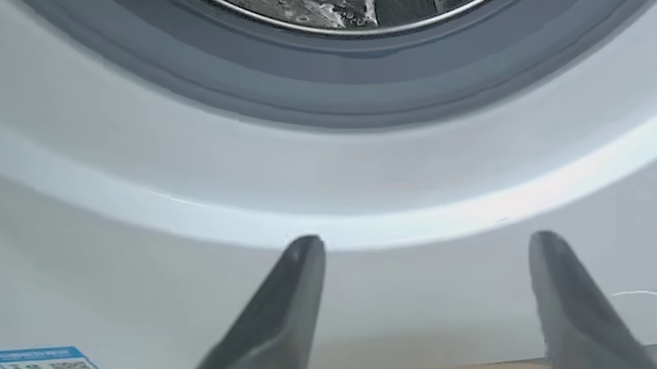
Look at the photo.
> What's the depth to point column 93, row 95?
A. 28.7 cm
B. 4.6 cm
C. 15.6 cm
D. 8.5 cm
A
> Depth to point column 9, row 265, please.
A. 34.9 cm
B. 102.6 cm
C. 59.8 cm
A
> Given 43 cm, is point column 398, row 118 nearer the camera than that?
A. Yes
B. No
A
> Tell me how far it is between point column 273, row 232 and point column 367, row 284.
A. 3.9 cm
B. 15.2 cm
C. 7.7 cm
C
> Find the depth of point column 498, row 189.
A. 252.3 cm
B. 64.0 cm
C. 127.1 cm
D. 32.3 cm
D
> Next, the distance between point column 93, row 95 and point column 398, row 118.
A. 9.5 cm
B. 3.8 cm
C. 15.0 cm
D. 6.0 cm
C
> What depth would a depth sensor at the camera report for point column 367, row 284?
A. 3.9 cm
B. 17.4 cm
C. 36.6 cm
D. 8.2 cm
C
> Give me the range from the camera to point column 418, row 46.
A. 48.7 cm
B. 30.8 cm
B
